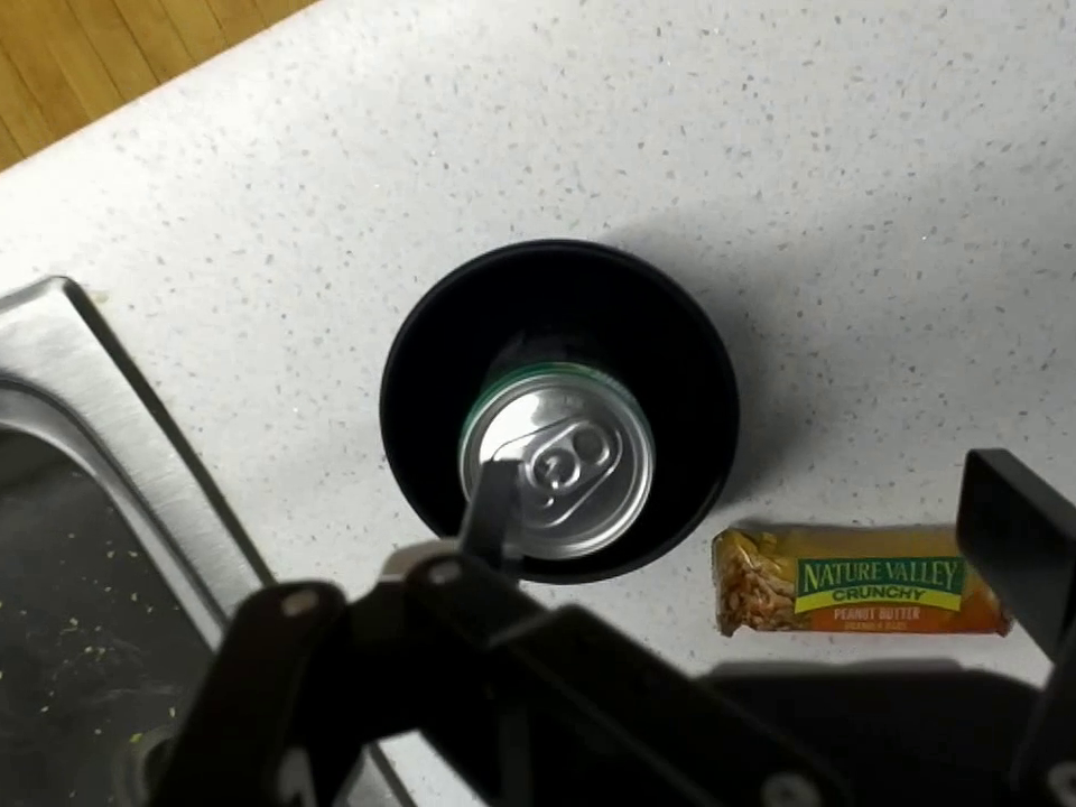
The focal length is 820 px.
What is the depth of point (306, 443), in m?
0.345
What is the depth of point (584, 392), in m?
0.229
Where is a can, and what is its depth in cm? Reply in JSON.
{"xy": [557, 416], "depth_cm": 23.1}
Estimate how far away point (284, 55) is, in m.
0.300
